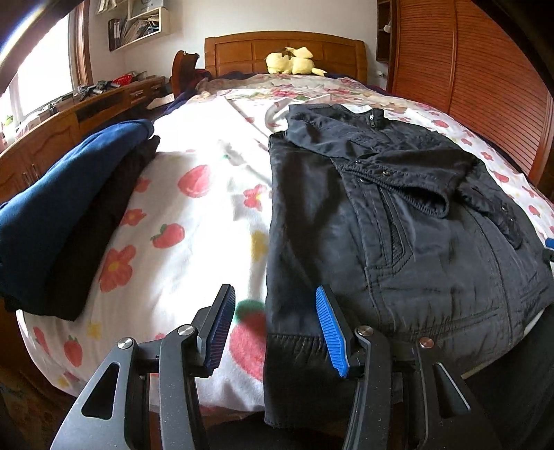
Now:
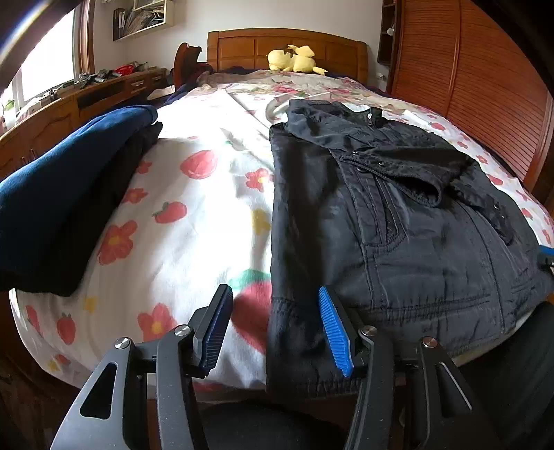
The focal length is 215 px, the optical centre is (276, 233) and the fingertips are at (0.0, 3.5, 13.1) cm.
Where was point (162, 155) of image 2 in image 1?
[160, 171]
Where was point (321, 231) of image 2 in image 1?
[322, 254]
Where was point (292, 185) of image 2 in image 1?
[291, 201]
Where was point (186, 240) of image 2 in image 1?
[185, 266]
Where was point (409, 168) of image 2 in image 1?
[414, 175]
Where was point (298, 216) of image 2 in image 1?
[296, 239]
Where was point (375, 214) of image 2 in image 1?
[380, 232]
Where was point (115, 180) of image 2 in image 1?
[114, 201]
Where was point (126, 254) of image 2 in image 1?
[126, 282]
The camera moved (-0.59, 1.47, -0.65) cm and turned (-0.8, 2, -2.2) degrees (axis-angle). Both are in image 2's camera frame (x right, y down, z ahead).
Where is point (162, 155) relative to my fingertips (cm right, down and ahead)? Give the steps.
Same point in image 1: (160, 171)
Lens distortion: too large to triangulate
Depth ~ 26.8 cm
Right of the camera ~ -16.7 cm
Down from the camera ~ -11.4 cm
From the fingertips = (right, down, depth) - fingertips = (-16.7, -11.4, 26.8) - (0.0, 3.5, 13.1) = (-16.7, -14.9, 13.7) cm
If I closed now, would that point be between the fingertips? no
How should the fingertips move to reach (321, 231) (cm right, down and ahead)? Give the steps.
Same point in image 1: (322, 254)
Lens distortion: too large to triangulate
Depth ~ 14.4 cm
Right of the camera = (x - centre x) * depth / focal length = (321 - 276) * 14.4 / 215 = 3.0 cm
Down from the camera = (y - centre y) * depth / focal length = (231 - 233) * 14.4 / 215 = -0.1 cm
From the fingertips = (right, down, depth) - fingertips = (3.0, -0.1, 14.4) - (0.0, 3.5, 13.1) = (3.0, -3.6, 1.3) cm
If I closed now, would that point be between the fingertips? no
